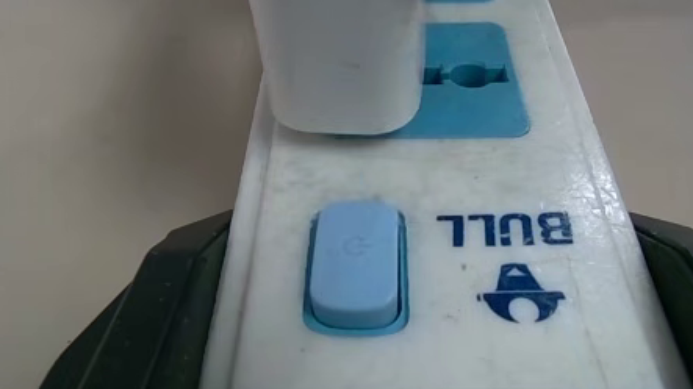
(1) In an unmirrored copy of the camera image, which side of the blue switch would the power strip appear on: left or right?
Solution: Right
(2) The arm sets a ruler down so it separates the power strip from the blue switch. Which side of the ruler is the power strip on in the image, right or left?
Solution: Right
